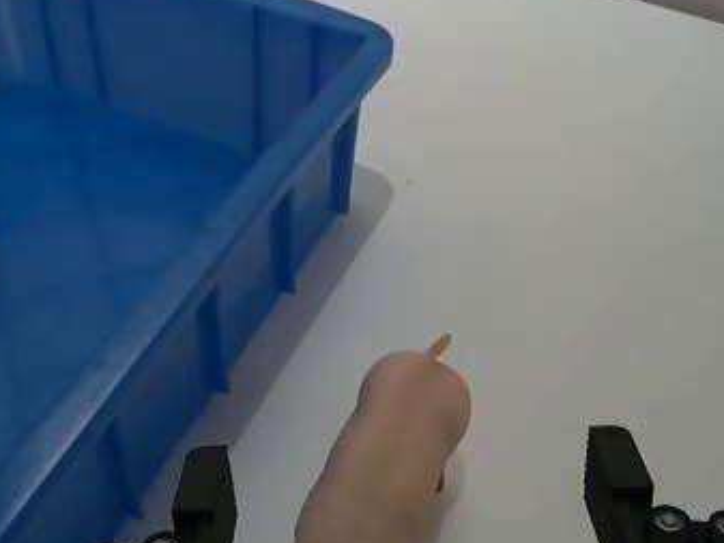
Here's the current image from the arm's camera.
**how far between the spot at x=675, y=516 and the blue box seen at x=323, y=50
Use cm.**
~20.2 cm

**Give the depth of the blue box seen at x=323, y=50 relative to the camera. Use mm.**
~297 mm

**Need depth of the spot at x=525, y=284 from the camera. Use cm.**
~31.2 cm

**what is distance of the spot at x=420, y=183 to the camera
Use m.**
~0.345 m

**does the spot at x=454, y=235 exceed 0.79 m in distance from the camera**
no

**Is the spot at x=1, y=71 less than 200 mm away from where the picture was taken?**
no

